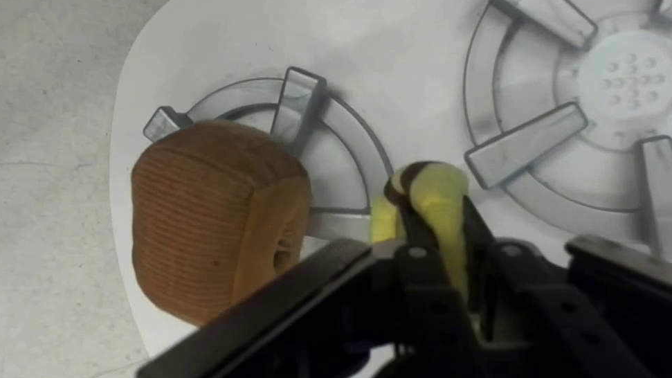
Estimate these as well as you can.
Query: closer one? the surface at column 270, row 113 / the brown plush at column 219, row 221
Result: The brown plush at column 219, row 221.
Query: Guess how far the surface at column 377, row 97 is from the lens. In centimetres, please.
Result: 24.6 centimetres.
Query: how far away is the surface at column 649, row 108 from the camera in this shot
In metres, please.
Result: 0.197 metres.
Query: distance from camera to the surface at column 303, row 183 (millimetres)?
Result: 214 millimetres.
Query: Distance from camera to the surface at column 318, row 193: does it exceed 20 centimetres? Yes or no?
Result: Yes.
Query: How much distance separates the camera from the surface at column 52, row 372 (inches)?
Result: 35.6 inches.
